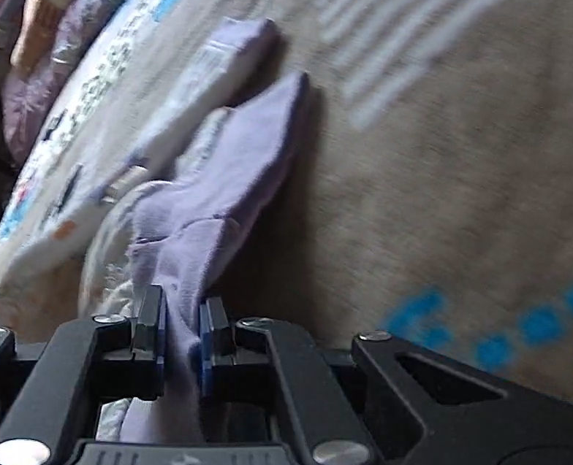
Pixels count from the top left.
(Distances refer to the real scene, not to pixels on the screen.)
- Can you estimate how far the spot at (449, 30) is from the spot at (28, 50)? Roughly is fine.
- My estimate is 156 cm.
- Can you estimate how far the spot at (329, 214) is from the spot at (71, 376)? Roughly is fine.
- My estimate is 13 cm.
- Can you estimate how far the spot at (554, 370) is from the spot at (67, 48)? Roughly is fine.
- My estimate is 146 cm.
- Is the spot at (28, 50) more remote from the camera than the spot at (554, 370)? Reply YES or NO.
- YES
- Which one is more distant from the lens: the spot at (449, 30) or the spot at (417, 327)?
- The spot at (449, 30) is further.
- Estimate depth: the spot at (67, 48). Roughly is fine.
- I'd estimate 131 cm.
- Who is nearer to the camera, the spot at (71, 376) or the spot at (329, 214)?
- The spot at (71, 376), I think.
